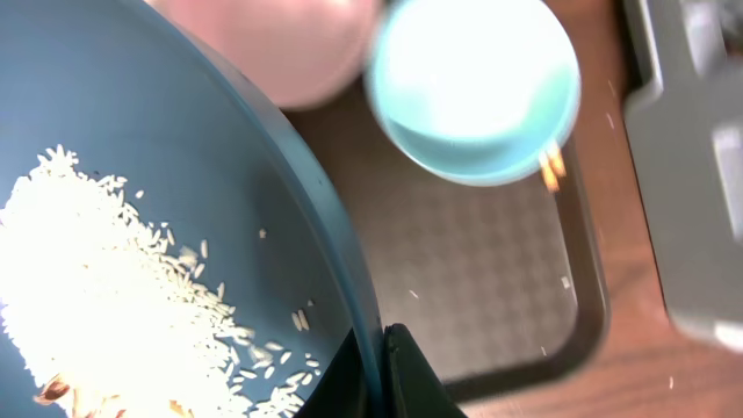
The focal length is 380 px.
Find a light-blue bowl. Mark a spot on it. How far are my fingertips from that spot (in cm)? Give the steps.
Where the fingertips would meet: at (370, 343), depth ≈ 9.5 cm
Light-blue bowl: at (473, 76), depth ≈ 25.9 cm
Ahead = object depth − fingertip depth = 25.9 − 9.5 = 16.4 cm
Right of the fingertips ≈ 6.9 cm
Down from the fingertips ≈ -12.6 cm
Straight-line distance = √(ahead² + right² + down²) = √(16.4² + 6.9² + (-12.6)²) = 21.8 cm
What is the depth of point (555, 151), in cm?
25.5
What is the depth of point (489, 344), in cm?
25.3
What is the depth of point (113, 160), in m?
0.128
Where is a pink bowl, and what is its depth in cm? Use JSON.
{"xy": [293, 41], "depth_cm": 25.4}
